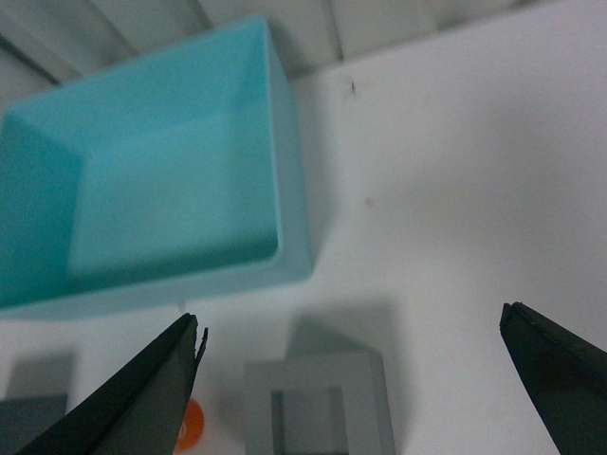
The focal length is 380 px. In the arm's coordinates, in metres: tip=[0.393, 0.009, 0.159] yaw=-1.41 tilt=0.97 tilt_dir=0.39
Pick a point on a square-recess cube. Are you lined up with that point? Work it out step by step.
Square-recess cube: at (318, 408)
Where the gripper would land if lowered vertically: (401, 370)
Gap right in the picture ≈ -0.054 m
Gap up in the picture ≈ -0.027 m
Picture right, in the arm's axes = (cos(yaw), sin(yaw)) = (cos(-1.41), sin(-1.41)) = (0.160, -0.987)
Picture up, in the arm's axes = (-sin(yaw), cos(yaw)) = (0.987, 0.160)
Move = gap right × picture right + gap up × picture up = -0.054 × (0.160, -0.987) + (-0.027) × (0.987, 0.160) = (-0.035, 0.049) m
Goal = tip + move = (0.393, 0.009) + (-0.035, 0.049) = (0.358, 0.058) m
Length of the move = √((-0.035)² + 0.049²) = 0.060 m
Lined up (within 0.02 m)? 0.060 ≥ 0.02, so no
